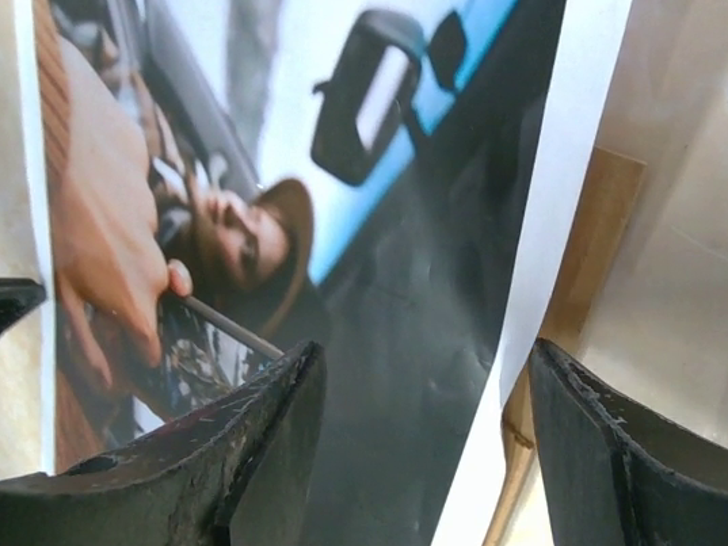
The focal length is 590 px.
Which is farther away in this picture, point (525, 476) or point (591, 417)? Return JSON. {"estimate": "point (525, 476)"}
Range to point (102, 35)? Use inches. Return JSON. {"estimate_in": 10.4}
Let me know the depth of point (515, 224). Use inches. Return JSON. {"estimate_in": 6.0}
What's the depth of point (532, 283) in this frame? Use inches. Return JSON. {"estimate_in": 6.0}
